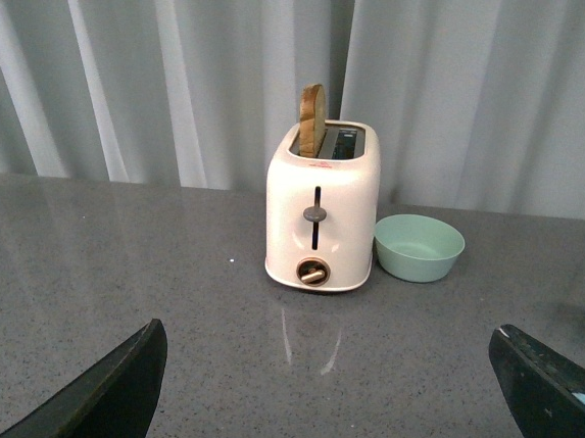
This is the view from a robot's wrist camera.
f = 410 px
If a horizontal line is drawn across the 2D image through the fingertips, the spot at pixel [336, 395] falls below it.
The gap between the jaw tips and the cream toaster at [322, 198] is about 13.2 inches.
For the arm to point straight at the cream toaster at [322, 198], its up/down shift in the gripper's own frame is 3.8 inches down.
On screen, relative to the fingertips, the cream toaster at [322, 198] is higher.
